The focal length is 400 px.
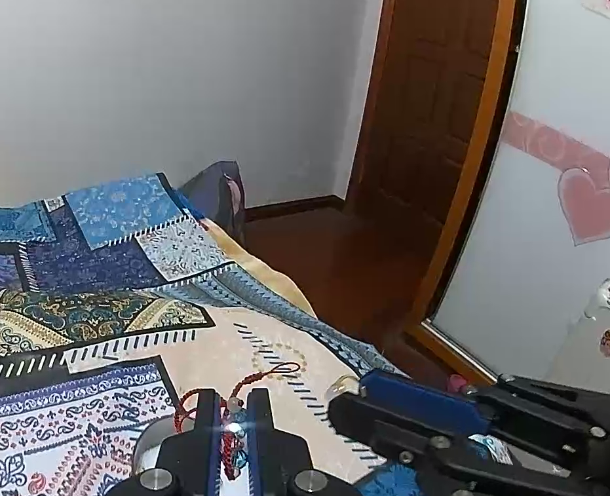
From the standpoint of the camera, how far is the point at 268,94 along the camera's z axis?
173.7cm

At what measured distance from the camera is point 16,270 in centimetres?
51.1

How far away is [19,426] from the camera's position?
0.23m

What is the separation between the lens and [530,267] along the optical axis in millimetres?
1058

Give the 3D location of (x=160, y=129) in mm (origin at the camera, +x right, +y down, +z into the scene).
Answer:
(-539, -475, 1449)

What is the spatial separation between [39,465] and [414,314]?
129.4 centimetres

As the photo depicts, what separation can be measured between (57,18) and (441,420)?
1.44 metres

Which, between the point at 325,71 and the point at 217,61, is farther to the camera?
the point at 325,71

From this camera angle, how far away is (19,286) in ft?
1.55

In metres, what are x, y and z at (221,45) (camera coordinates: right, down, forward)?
(-0.299, -0.829, 1.462)

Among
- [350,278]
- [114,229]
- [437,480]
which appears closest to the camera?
[437,480]

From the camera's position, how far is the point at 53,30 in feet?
3.23

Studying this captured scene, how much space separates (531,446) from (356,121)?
218.3 cm

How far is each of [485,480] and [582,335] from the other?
2.662ft

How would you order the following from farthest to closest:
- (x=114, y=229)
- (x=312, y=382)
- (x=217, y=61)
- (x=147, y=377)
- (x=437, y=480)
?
(x=217, y=61) → (x=114, y=229) → (x=312, y=382) → (x=147, y=377) → (x=437, y=480)

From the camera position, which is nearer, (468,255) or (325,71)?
(468,255)

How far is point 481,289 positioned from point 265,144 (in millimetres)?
1165

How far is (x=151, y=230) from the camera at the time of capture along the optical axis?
68.3cm

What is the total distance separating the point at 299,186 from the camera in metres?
2.15

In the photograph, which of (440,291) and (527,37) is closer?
(527,37)

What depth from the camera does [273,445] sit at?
0.282 ft

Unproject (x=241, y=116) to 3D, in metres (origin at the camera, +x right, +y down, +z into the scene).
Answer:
(-0.261, -0.581, 1.695)

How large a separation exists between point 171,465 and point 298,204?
2.16 metres
